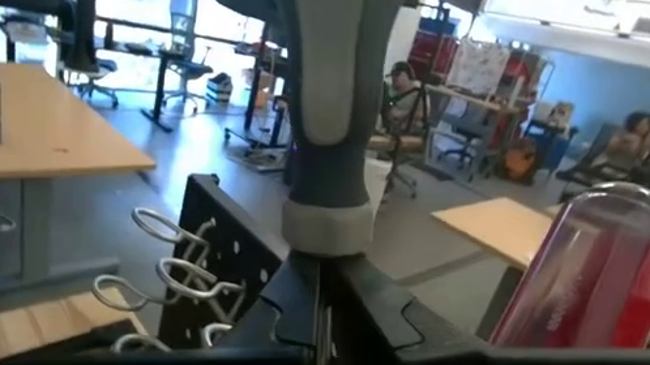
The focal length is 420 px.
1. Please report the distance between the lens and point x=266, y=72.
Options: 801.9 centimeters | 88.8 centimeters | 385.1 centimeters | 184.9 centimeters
385.1 centimeters
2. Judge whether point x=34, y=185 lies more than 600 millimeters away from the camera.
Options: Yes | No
Yes
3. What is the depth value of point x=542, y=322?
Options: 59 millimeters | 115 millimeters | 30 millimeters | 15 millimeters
115 millimeters
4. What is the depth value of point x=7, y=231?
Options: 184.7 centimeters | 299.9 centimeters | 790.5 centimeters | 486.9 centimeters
184.7 centimeters
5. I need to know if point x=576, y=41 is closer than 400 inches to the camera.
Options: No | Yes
Yes
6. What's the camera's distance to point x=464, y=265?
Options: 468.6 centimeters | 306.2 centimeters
306.2 centimeters
